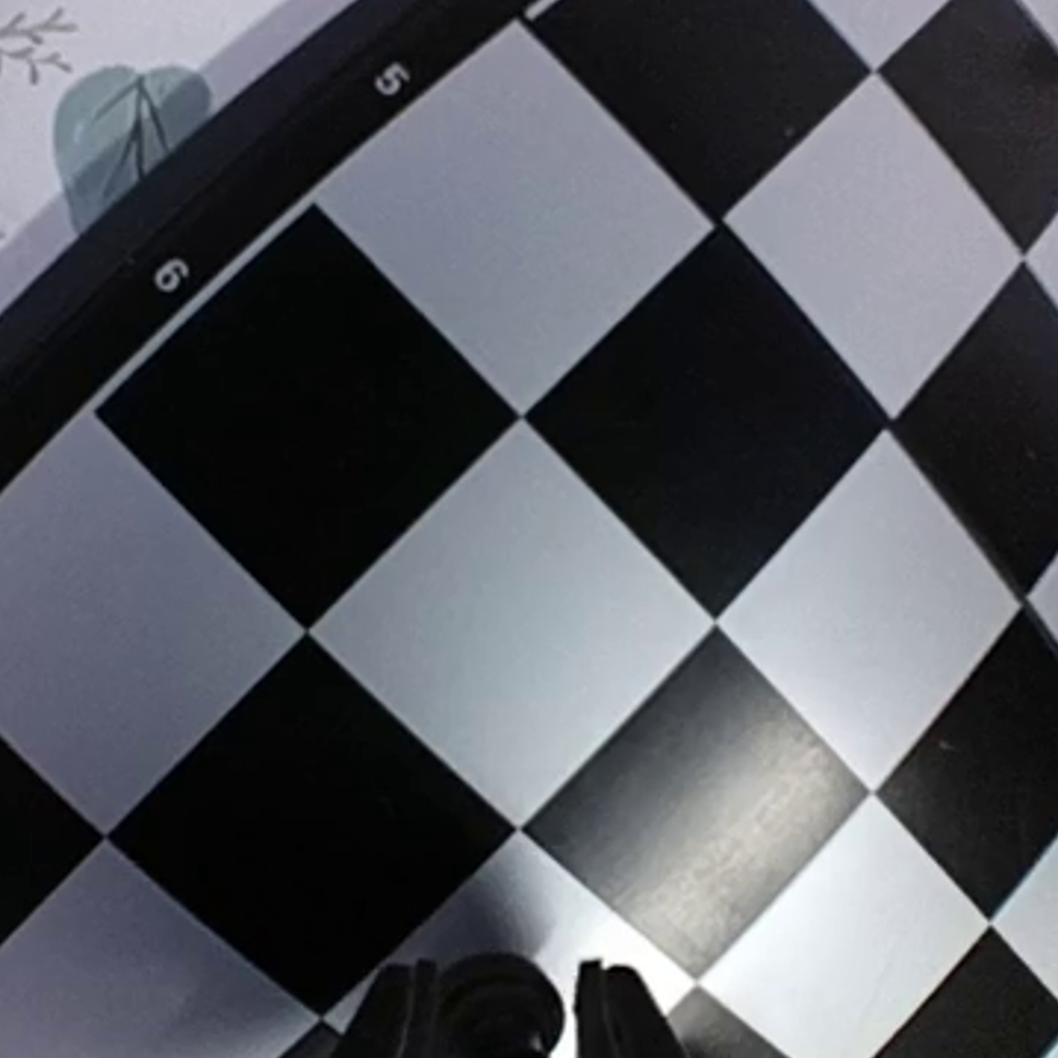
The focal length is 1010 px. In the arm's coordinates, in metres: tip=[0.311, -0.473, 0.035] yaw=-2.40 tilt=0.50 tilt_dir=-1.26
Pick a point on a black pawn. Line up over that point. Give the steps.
Black pawn: at (505, 1018)
Going straight down, the gripper lands at: (511, 1004)
Offset right in the picture ≈ -0.001 m
Offset up in the picture ≈ -0.002 m
Picture right, in the arm's axes = (cos(yaw), sin(yaw)) = (cos(-2.40), sin(-2.40)) = (-0.737, -0.675)
Picture up, in the arm's axes = (-sin(yaw), cos(yaw)) = (0.675, -0.737)
Move = offset right × picture right + offset up × picture up = -0.001 × (-0.737, -0.675) + (-0.002) × (0.675, -0.737) = (-0.001, 0.002) m
Goal = tip + move = (0.311, -0.473) + (-0.001, 0.002) = (0.310, -0.471) m
Length of the move = √((-0.001)² + 0.002²) = 0.002 m
Already lined up (within 0.02 m)? 0.002 < 0.02, so yes
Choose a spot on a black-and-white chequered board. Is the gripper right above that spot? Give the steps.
Black-and-white chequered board: at (696, 487)
Going straight down, the gripper lands at: (511, 1004)
Offset right in the picture ≈ 0.024 m
Offset up in the picture ≈ 0.053 m
Picture right, in the arm's axes = (cos(yaw), sin(yaw)) = (cos(-2.40), sin(-2.40)) = (-0.737, -0.675)
Picture up, in the arm's axes = (-sin(yaw), cos(yaw)) = (0.675, -0.737)
Move = offset right × picture right + offset up × picture up = 0.024 × (-0.737, -0.675) + 0.053 × (0.675, -0.737) = (0.018, -0.055) m
Goal = tip + move = (0.311, -0.473) + (0.018, -0.055) = (0.329, -0.528) m
Length of the move = √(0.018² + (-0.055)²) = 0.058 m
Lined up (within 0.02 m)? 0.058 ≥ 0.02, so no
